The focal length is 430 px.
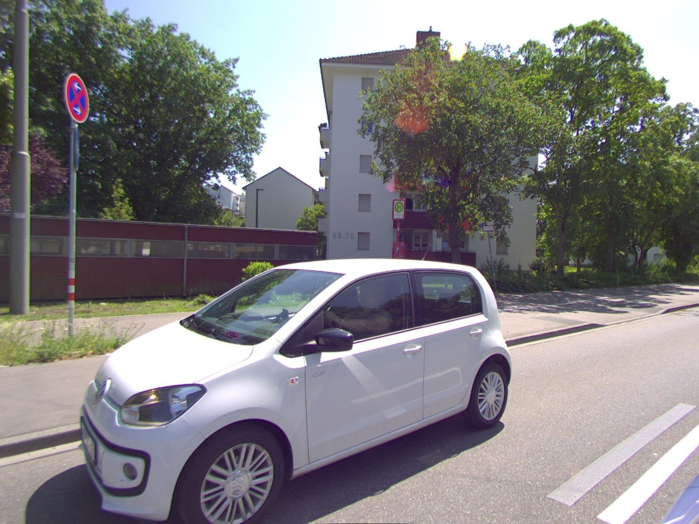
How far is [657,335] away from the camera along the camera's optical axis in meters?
8.83

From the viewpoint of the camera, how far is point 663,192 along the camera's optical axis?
78.9 feet

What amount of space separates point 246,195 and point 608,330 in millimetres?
66468

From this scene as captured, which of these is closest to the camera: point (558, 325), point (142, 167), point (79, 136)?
point (79, 136)

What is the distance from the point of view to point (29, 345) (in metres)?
5.99

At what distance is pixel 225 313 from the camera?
3.81 metres

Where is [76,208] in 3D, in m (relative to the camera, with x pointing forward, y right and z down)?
(35.90, -22.04, -4.22)

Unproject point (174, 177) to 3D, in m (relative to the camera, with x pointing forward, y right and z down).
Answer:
(45.34, -17.91, -8.34)

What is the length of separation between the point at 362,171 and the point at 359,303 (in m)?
27.0

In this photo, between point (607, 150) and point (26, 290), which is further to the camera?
point (607, 150)

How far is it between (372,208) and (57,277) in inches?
832

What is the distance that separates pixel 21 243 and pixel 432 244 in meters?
24.2

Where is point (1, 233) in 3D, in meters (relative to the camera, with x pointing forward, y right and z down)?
(11.54, -8.94, -0.71)

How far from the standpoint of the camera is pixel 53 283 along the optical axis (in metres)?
12.2

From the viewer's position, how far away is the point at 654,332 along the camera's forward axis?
9339 mm

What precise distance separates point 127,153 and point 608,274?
3702 cm

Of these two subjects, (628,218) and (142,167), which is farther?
(142,167)

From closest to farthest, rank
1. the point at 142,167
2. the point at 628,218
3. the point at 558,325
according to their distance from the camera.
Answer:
the point at 558,325 → the point at 628,218 → the point at 142,167

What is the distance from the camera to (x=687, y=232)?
3272cm

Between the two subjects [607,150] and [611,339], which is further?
[607,150]

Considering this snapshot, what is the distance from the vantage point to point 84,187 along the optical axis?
35.7m

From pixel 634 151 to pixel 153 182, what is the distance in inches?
1552

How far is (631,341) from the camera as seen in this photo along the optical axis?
816cm
